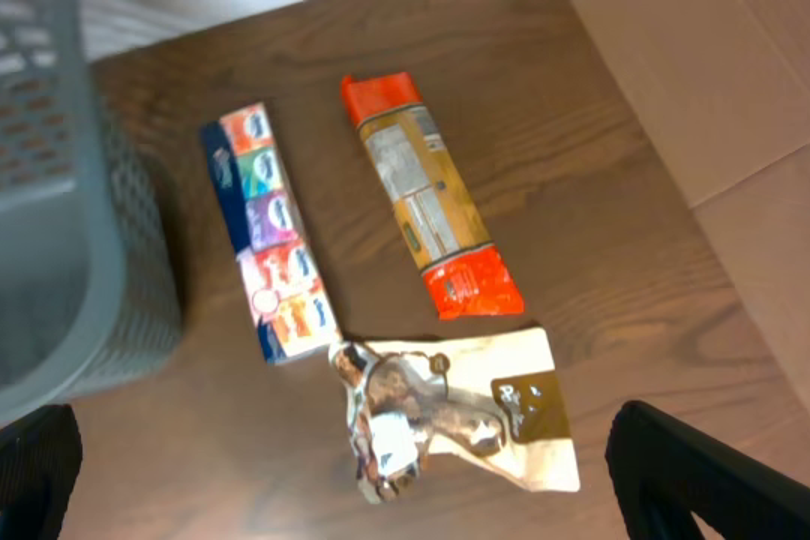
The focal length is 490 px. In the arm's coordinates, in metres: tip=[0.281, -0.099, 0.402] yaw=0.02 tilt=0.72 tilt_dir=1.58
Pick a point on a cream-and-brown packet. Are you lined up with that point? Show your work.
Cream-and-brown packet: pixel (459, 396)
Spot straight below the gripper: (341, 420)
Gap right in the image: about 0.119 m
Gap up in the image: about 0.025 m
Image right, in the arm's axes = (cos(yaw), sin(yaw)) = (cos(0.02), sin(0.02)) = (1.000, 0.020)
Image up, in the arm's axes = (-sin(yaw), cos(yaw)) = (-0.020, 1.000)
Move = gap right * image right + gap up * image up = 0.119 * (1.000, 0.020) + 0.025 * (-0.020, 1.000) = (0.118, 0.027) m
Target = tip + move = (0.281, -0.099) + (0.118, 0.027) = (0.399, -0.072) m
Length of the move = sqrt(0.118^2 + 0.027^2) = 0.121 m
Lined up (within 0.02 m)? 0.121 >= 0.02, so no
